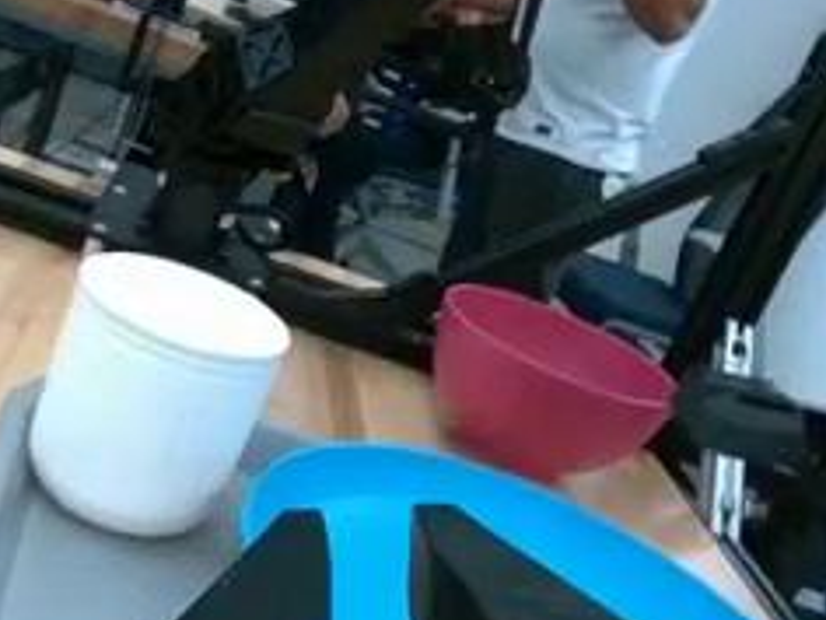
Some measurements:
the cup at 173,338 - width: 0.082 meters
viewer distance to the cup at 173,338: 0.414 meters
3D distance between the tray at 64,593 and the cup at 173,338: 0.099 meters
